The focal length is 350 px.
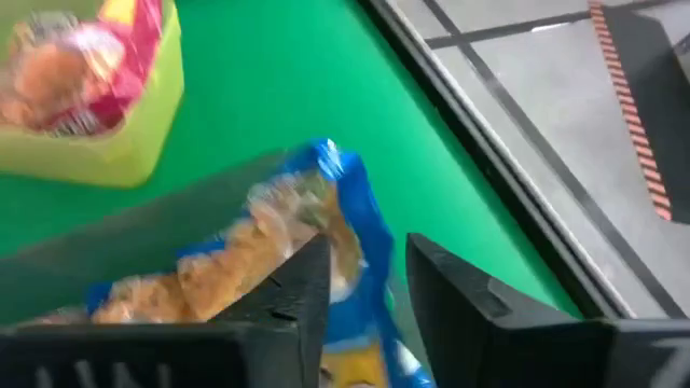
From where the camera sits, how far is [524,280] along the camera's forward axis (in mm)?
259

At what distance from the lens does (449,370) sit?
0.076 meters

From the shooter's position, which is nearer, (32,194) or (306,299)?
(306,299)

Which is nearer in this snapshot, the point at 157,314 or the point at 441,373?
the point at 441,373

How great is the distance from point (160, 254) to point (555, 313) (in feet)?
0.722

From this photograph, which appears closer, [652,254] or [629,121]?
[652,254]

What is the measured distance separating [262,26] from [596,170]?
1.653m

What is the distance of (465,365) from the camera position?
0.068m

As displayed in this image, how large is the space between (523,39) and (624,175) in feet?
2.729

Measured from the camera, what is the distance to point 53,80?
0.598ft

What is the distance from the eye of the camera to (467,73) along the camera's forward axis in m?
1.624

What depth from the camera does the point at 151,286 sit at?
15.6 centimetres

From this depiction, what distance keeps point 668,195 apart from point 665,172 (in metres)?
0.121

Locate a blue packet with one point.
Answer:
(344, 205)

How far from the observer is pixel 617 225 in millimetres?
1394

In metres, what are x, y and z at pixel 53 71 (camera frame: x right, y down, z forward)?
(-0.151, -0.063, 0.182)

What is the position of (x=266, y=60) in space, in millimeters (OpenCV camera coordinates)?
(-67, -117, 313)

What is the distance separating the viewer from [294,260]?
3.34 inches
